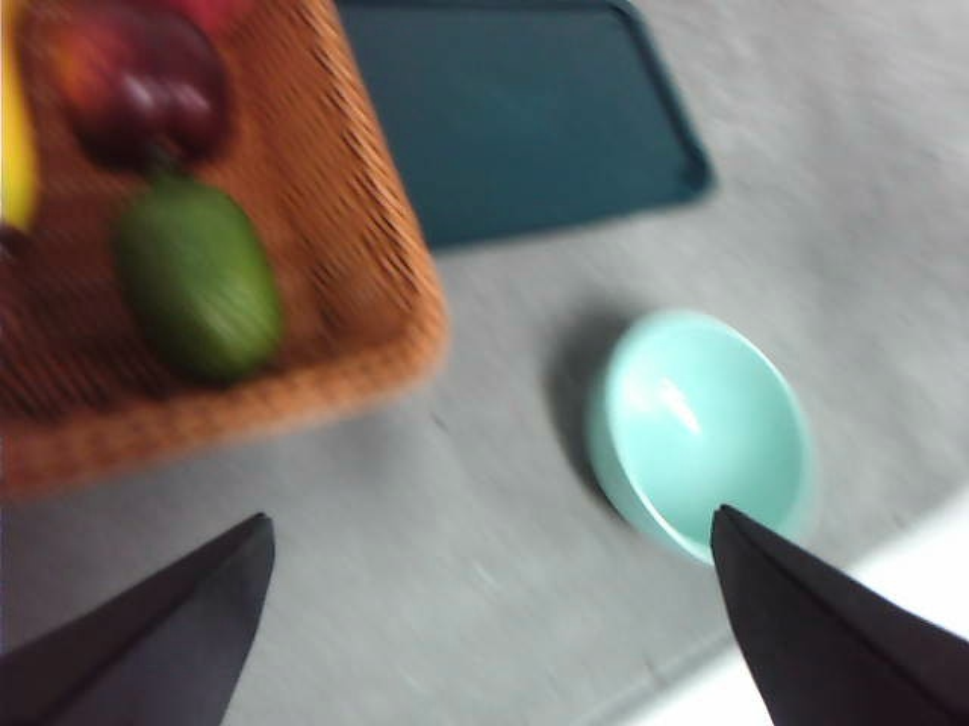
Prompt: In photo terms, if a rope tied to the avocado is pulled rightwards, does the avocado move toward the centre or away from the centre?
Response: toward the centre

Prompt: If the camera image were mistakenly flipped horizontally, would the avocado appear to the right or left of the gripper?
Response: right

